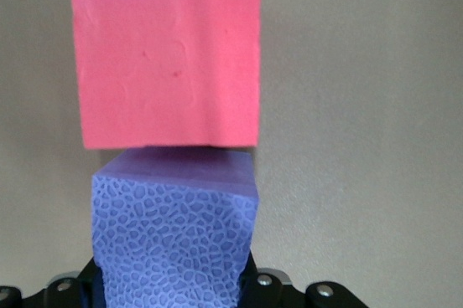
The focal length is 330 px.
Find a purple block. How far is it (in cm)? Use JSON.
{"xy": [174, 208], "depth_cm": 11.3}
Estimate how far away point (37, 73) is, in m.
0.171
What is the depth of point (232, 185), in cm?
11.9
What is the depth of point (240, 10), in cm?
9.6
